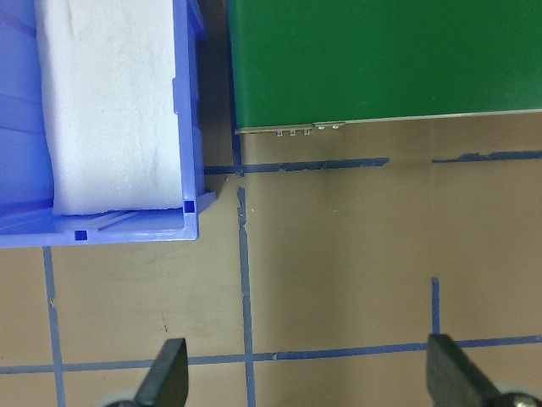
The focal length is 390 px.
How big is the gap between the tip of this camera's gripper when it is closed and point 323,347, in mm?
363

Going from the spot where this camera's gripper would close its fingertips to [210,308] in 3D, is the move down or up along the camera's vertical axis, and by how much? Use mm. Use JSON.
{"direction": "down", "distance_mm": 71}

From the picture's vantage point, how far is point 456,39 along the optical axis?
398 mm

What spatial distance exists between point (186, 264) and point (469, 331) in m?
0.369

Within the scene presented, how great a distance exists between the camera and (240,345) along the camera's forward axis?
0.494 m

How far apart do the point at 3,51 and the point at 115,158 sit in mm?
143

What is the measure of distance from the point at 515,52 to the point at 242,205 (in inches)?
13.18

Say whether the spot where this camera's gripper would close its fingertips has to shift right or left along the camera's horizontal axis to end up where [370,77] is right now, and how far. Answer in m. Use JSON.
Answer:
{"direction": "right", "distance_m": 0.086}

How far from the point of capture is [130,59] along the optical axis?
0.429 meters

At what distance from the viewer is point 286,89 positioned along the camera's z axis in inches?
15.65

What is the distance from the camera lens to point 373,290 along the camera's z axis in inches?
19.42

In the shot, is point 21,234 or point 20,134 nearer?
point 21,234

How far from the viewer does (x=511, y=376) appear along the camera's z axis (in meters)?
0.510

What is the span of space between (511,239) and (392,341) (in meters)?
0.197

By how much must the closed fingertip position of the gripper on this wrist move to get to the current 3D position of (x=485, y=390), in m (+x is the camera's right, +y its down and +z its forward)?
(0.047, -0.005, -0.050)

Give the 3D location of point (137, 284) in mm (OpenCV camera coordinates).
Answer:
(-167, 98, 483)

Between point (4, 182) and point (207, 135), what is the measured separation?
21.1 centimetres

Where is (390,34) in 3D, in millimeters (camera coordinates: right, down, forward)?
(119, -172, 396)

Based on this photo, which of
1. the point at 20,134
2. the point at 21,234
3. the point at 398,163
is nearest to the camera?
the point at 21,234

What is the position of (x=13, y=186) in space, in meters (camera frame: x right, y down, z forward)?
(-0.257, -0.018, 0.387)

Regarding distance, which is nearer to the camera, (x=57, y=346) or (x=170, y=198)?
(x=170, y=198)

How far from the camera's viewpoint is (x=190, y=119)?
333 millimetres

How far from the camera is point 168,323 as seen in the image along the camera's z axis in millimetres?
489

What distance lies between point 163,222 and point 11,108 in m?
0.191

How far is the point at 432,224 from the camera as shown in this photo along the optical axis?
48.8 cm

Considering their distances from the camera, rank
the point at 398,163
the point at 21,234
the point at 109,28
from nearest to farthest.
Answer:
1. the point at 21,234
2. the point at 109,28
3. the point at 398,163

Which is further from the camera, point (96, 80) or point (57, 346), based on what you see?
point (57, 346)
